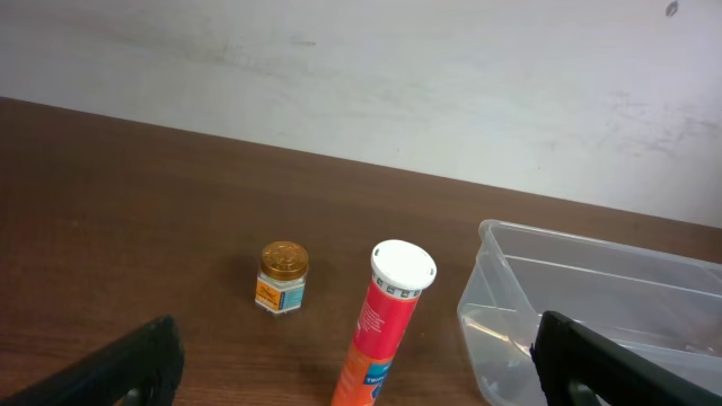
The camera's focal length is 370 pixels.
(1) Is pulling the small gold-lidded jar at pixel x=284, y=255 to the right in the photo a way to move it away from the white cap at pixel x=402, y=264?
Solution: no
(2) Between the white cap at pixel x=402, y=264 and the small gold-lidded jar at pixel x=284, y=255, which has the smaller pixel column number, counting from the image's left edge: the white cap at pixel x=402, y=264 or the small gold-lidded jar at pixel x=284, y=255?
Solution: the small gold-lidded jar
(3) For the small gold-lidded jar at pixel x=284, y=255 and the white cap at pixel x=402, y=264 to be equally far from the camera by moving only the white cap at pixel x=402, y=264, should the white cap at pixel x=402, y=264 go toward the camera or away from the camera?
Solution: away from the camera
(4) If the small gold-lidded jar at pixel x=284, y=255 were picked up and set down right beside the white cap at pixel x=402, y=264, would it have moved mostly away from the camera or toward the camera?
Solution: toward the camera
